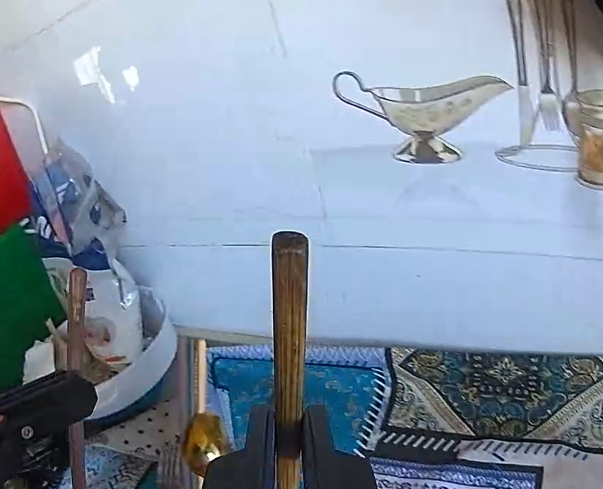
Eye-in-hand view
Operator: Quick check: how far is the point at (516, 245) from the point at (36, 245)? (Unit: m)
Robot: About 0.574 m.
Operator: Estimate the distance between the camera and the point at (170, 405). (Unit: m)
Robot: About 0.506 m.
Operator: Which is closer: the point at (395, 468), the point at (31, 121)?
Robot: The point at (395, 468).
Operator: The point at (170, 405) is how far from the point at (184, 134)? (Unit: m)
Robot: About 0.316 m.
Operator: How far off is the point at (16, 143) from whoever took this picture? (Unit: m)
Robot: About 0.523 m.
